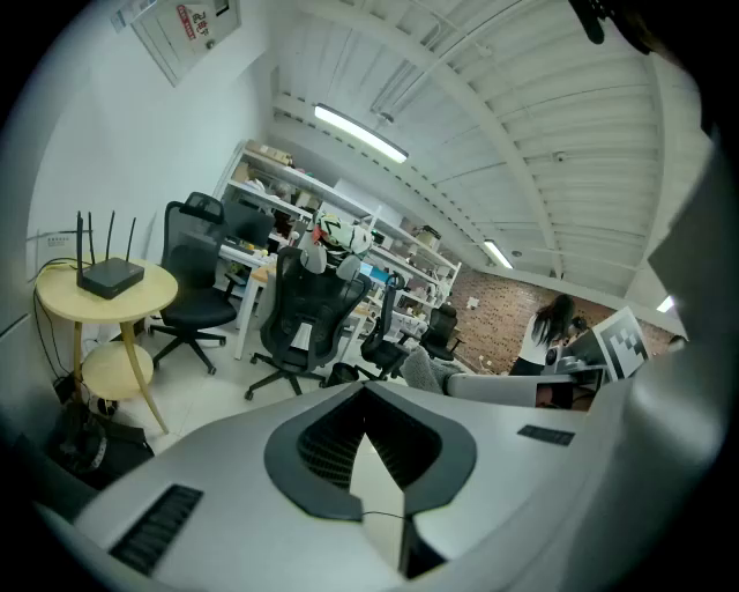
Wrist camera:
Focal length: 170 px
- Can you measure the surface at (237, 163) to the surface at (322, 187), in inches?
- 47.0 in
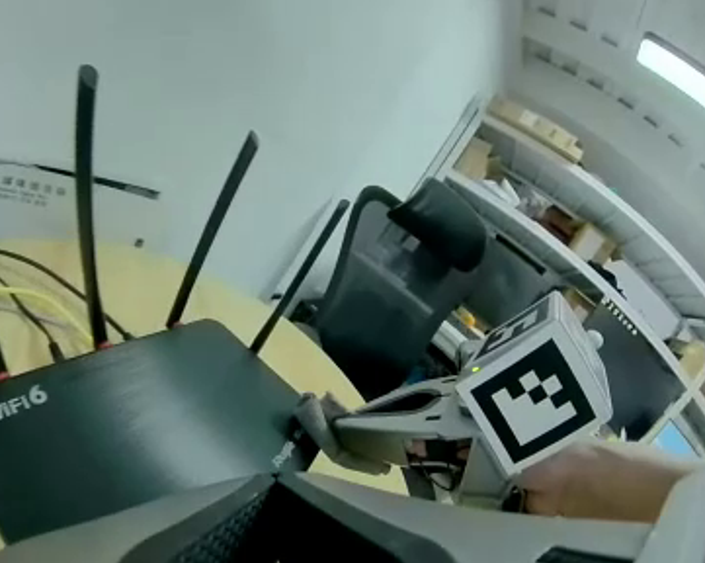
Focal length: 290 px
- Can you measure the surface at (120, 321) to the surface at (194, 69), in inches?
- 15.3 in
